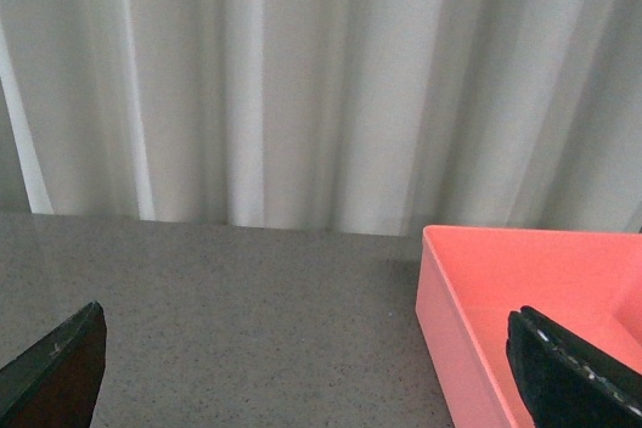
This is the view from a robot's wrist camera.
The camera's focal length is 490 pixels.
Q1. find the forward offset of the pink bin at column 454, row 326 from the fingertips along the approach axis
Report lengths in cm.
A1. 22

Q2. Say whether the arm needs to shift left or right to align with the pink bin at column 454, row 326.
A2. right

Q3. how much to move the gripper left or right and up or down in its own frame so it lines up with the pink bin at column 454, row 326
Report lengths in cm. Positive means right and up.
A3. [15, -22]

